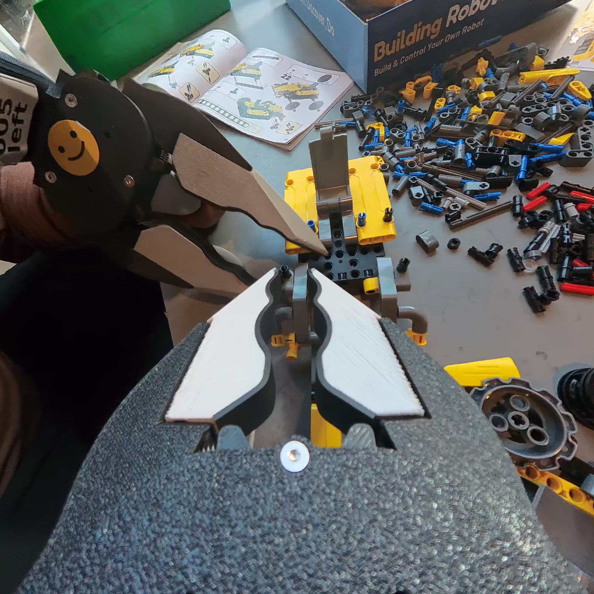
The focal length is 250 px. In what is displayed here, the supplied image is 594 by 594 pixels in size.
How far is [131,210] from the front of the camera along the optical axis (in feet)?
0.466

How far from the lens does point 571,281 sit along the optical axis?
0.485ft

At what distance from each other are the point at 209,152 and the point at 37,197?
196 mm

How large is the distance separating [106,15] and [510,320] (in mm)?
637

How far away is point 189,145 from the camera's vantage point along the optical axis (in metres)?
0.132

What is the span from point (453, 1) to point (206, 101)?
261 millimetres

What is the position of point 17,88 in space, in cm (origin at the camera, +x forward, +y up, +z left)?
(10.7, 8.9, 12.0)

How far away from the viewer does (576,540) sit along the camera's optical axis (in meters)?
0.107

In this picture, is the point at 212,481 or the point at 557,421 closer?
the point at 212,481

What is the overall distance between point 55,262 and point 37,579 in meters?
0.377

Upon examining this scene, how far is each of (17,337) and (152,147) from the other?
11.81 inches

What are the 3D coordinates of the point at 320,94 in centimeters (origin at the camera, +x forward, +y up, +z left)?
(28.0, 22.8, -2.6)

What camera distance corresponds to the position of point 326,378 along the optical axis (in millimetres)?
73

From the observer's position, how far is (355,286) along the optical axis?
0.526 feet

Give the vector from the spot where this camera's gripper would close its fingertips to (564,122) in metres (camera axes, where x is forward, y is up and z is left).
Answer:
(0.035, 0.117, -0.201)

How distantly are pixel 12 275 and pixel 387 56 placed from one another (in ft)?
1.560

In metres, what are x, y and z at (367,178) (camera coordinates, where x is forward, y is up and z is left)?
(0.177, 0.084, -0.050)

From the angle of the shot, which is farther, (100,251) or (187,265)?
(100,251)

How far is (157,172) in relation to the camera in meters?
0.141

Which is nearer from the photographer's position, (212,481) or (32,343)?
(212,481)

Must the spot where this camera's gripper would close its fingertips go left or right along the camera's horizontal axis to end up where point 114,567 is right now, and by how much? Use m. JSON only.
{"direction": "left", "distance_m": 0.027}

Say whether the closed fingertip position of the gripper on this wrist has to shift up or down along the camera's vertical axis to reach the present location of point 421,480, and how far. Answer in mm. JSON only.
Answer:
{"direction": "down", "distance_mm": 50}

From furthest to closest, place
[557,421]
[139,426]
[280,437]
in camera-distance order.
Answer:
[280,437]
[557,421]
[139,426]

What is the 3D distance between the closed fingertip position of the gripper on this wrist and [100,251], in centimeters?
31.3

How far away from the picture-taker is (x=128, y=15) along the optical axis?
1.257ft

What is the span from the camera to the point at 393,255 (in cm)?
18.4

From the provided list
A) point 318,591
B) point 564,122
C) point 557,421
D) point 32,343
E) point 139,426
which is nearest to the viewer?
point 318,591
